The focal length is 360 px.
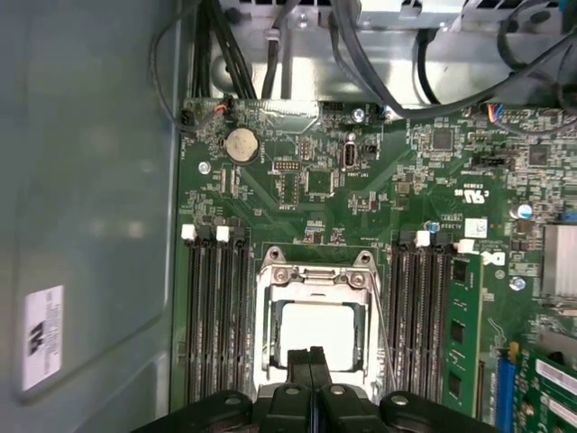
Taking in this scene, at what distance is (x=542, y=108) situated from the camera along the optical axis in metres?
0.215

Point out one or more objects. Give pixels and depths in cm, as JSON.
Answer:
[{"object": "cpu cover", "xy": [316, 277], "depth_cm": 21.5}]

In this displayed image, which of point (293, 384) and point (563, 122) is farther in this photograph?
point (563, 122)

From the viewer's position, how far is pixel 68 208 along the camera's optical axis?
0.125m

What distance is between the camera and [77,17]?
0.125 m

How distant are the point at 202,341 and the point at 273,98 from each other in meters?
0.163

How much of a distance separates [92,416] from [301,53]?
230mm

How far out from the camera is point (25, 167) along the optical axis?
0.344ft

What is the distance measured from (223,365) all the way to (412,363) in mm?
116

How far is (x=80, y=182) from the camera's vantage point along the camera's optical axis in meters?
0.132

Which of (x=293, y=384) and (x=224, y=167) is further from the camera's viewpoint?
(x=224, y=167)

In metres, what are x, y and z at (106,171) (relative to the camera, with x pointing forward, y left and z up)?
(0.149, 0.075, 0.020)

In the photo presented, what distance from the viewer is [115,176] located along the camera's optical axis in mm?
157

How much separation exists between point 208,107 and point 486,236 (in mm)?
189

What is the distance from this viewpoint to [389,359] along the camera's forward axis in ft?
0.708

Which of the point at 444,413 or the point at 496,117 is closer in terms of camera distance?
the point at 444,413

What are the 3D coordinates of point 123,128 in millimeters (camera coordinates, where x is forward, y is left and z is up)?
(161, 74, 42)

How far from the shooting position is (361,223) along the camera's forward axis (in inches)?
8.65
